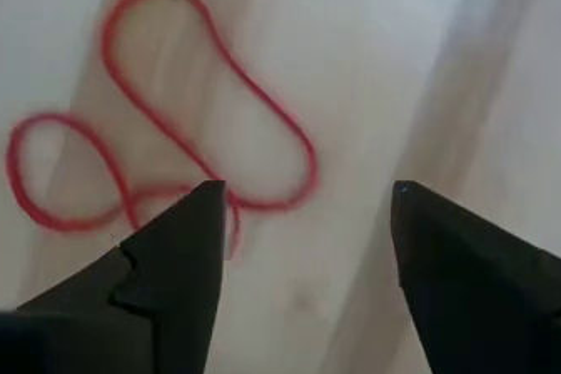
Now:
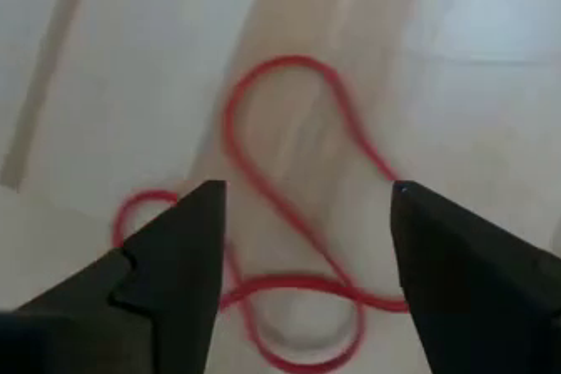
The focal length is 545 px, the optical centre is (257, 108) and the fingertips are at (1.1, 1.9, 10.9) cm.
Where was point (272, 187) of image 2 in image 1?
[151, 103]
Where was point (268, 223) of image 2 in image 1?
[149, 135]
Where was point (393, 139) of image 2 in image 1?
[256, 57]
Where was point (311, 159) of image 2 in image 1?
[184, 76]
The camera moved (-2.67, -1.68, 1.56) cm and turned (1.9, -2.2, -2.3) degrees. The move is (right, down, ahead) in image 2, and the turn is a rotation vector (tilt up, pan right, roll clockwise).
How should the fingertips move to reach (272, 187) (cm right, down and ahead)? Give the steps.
Same point in image 1: (151, 103)
Lens distortion: small
With the camera's turn undone = (151, 103) rotated by (-1.9, 2.2, 2.3) degrees = (172, 117)
Shift in x = 172 − 272 = -100 px
Pixels from centre = 172 − 257 = -85 px
Depth = (focal length × move right − pixels from centre × move ahead) ÷ shift = (545 × (-2.67) − (-85) × 1.56) ÷ (-100) = (-1455.15 − (-132.6)) ÷ (-100) = -1322.55 ÷ (-100) = 13.2 cm
Right of the camera = (x − centre x) × depth ÷ focal length = (272 − 257) × 13.2 ÷ 545 = 0.4 cm
Down from the camera = (y − centre y) × depth ÷ focal length = (187 − 108) × 13.2 ÷ 545 = 1.9 cm
From the fingertips = (right, down, depth) − fingertips = (0.4, 1.9, 13.2) − (1.1, 1.9, 10.9) = (-0.7, 0.0, 2.3) cm
Between the fingers? no
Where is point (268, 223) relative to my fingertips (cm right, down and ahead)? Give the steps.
Same point in image 1: (149, 135)
Lens distortion: small
With the camera's turn undone = (149, 135) rotated by (-1.9, 2.2, 2.3) degrees = (169, 149)
Shift in x = 169 − 268 = -99 px
Pixels from centre = 169 − 257 = -88 px
Depth = (focal length × move right − pixels from centre × move ahead) ÷ shift = (545 × (-2.67) − (-88) × 1.56) ÷ (-99) = (-1455.15 − (-137.28)) ÷ (-99) = -1317.87 ÷ (-99) = 13.3 cm
Right of the camera = (x − centre x) × depth ÷ focal length = (268 − 257) × 13.3 ÷ 545 = 0.3 cm
Down from the camera = (y − centre y) × depth ÷ focal length = (223 − 108) × 13.3 ÷ 545 = 2.8 cm
From the fingertips = (right, down, depth) − fingertips = (0.3, 2.8, 13.3) − (1.1, 1.9, 10.9) = (-0.8, 0.9, 2.4) cm
Between the fingers? no
